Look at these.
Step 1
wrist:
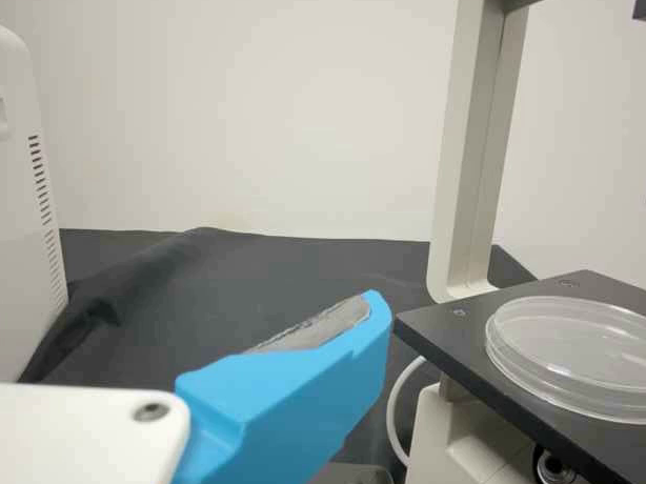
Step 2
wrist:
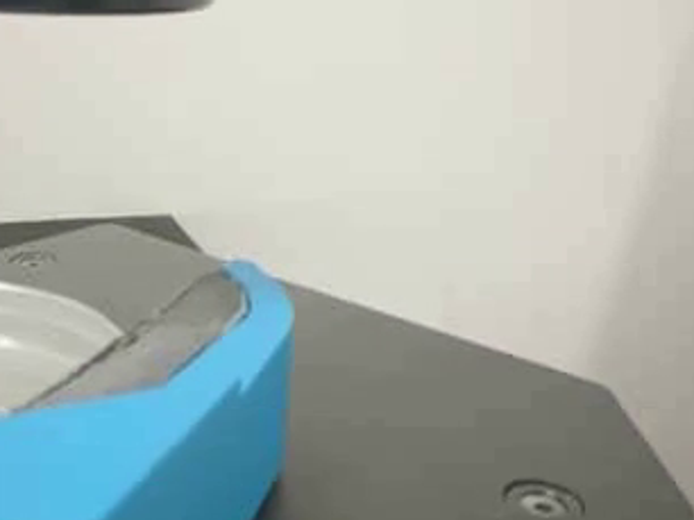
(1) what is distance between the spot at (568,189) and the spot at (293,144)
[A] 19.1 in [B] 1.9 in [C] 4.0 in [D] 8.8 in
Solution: D
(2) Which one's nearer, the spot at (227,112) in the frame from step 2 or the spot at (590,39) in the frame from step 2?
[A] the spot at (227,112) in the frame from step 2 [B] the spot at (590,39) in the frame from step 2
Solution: B
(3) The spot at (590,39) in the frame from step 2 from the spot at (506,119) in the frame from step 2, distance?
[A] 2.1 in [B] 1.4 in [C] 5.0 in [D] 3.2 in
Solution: D
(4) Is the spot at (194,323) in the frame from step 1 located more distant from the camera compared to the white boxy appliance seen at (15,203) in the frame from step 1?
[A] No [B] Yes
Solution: B
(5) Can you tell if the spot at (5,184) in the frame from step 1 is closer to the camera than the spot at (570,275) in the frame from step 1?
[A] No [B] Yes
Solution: A
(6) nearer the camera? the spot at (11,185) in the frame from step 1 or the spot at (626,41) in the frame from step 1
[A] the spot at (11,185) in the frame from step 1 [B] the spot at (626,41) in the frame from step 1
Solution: A
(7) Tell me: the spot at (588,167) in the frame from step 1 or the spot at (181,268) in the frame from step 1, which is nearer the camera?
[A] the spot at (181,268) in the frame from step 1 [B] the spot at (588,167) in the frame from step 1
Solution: A
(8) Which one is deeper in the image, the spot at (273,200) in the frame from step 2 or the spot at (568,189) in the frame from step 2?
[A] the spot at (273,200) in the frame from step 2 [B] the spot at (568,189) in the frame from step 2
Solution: A
